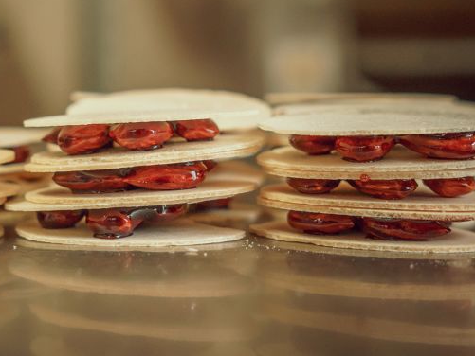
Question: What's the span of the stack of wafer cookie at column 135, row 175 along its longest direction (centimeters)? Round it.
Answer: around 8 cm

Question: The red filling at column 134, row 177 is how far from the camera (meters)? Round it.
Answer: Maybe 0.39 m.

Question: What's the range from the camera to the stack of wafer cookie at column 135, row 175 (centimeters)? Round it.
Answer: Depth: 39 cm.

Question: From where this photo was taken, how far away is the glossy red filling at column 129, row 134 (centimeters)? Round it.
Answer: 38 cm from the camera.

